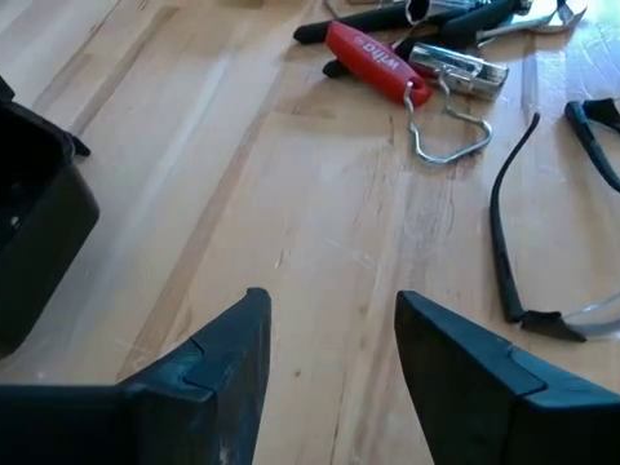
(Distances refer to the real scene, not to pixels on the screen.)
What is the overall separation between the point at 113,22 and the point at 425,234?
0.31m

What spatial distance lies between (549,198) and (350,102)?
0.13 m

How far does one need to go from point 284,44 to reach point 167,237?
174 mm

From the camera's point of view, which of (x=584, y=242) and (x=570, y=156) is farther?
(x=570, y=156)

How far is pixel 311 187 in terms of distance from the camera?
23.8 centimetres

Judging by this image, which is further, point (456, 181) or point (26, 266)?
point (456, 181)

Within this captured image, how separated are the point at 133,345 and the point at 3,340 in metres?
0.05

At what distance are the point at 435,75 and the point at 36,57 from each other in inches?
12.09

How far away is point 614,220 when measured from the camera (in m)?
0.22

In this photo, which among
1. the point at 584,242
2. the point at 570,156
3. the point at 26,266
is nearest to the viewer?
the point at 26,266

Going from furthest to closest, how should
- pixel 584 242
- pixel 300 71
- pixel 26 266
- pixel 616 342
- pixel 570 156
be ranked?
pixel 300 71
pixel 570 156
pixel 584 242
pixel 616 342
pixel 26 266

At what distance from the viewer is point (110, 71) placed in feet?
1.00

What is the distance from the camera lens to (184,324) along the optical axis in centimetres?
19.9

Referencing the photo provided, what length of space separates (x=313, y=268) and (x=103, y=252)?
11.6 cm

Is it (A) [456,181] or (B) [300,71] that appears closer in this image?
(A) [456,181]

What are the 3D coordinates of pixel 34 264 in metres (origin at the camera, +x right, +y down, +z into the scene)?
(-0.111, 0.013, 0.160)

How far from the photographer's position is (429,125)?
25.7 centimetres

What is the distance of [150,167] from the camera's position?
0.25 metres

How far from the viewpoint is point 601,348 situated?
184 millimetres

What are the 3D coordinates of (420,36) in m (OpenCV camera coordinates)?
(0.074, -0.132, 0.287)

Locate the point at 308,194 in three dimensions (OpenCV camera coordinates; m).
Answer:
(-0.001, -0.021, 0.236)

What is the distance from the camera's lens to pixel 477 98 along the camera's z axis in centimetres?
26.7

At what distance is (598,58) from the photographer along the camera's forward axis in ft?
0.91
